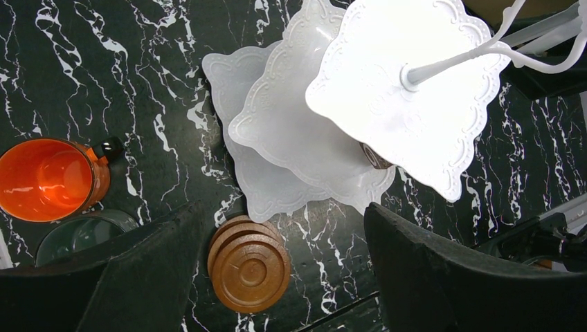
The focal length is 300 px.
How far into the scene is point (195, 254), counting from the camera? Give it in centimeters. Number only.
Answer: 13.8
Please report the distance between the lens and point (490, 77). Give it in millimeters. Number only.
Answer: 249
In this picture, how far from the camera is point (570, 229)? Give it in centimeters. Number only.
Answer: 67.3
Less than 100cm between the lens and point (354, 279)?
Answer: Yes
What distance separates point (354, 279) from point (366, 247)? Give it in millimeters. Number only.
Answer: 57
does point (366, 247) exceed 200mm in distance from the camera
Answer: Yes
